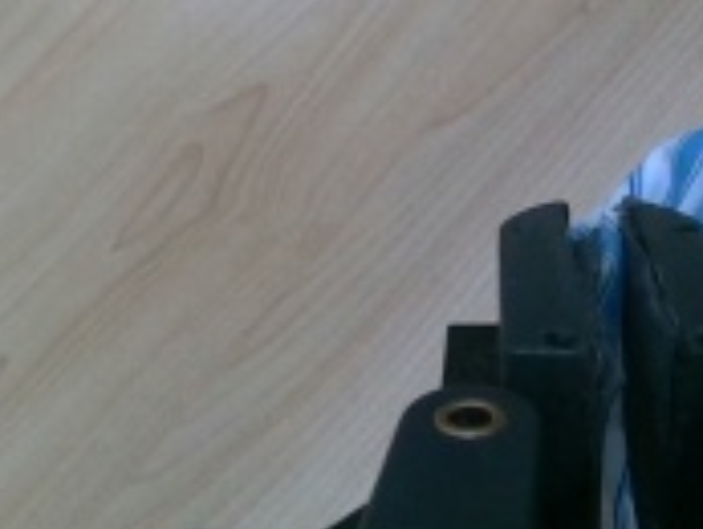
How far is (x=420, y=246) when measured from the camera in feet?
0.757

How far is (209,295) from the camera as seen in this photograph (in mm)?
237

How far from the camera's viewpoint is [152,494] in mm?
219

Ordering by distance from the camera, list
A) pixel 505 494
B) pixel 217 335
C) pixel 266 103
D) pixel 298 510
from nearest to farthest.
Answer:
pixel 505 494 < pixel 298 510 < pixel 217 335 < pixel 266 103

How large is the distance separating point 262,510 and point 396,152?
98 mm

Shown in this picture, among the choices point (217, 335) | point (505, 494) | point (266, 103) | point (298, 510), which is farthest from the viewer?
point (266, 103)

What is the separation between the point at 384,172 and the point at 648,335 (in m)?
0.165

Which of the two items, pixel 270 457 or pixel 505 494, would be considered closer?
pixel 505 494

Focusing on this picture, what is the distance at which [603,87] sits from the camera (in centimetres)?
23.8

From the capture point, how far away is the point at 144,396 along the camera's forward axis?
0.230 metres

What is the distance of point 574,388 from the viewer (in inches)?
2.94

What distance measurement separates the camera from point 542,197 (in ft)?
0.752

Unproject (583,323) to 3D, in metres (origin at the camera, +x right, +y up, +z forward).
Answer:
(0.021, -0.005, 0.078)

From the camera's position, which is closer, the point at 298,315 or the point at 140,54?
the point at 298,315

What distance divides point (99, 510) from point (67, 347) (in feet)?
0.141

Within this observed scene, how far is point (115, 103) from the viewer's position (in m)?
0.268

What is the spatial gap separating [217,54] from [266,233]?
0.063 m

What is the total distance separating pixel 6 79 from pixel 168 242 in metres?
0.080

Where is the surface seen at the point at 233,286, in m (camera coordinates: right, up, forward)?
(-0.029, -0.006, 0.237)

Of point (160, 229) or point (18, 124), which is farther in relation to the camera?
point (18, 124)

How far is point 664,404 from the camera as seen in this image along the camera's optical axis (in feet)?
0.245

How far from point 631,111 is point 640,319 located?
6.46 inches

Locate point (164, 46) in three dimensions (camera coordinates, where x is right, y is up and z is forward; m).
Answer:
(-0.054, 0.065, 0.273)
